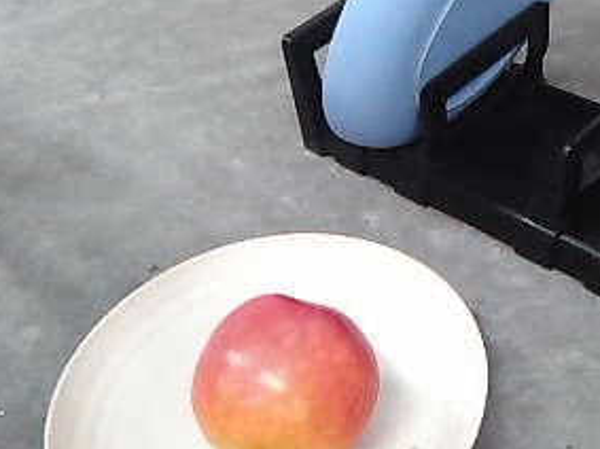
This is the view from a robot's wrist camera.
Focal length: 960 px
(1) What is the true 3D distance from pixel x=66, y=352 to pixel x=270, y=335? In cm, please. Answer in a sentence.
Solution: I get 16.2 centimeters.
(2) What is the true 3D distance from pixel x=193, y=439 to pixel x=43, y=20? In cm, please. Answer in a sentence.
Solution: I get 45.7 centimeters.
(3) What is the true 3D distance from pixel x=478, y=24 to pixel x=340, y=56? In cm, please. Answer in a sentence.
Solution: I get 8.5 centimeters.
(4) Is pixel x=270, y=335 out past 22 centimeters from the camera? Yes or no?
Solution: yes
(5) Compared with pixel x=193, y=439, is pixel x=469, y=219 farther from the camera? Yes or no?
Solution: yes
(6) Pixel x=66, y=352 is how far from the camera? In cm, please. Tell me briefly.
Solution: Close to 51.0 centimeters.
